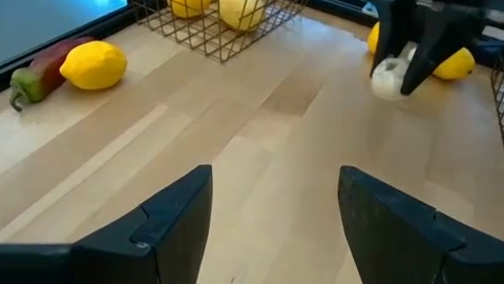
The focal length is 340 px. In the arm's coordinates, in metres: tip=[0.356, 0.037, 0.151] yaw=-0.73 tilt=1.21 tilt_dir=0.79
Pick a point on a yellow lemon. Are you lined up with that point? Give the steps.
Yellow lemon: pixel (93, 66)
Going straight down, the gripper lands: below the image
Error right in the image ~ -0.151 m
Error up in the image ~ 0.239 m
Image right, in the arm's axes = (cos(yaw), sin(yaw)) = (cos(-0.73), sin(-0.73)) = (0.745, -0.667)
Image up, in the arm's axes = (-sin(yaw), cos(yaw)) = (0.667, 0.745)
Move = error right * image right + error up * image up = -0.151 * (0.745, -0.667) + 0.239 * (0.667, 0.745) = (0.047, 0.279) m
Goal = tip + move = (0.356, 0.037) + (0.047, 0.279) = (0.403, 0.316) m
Distance to move = sqrt(0.047**2 + 0.279**2) = 0.283 m
Lined up (within 0.02 m)? 0.283 >= 0.02, so no
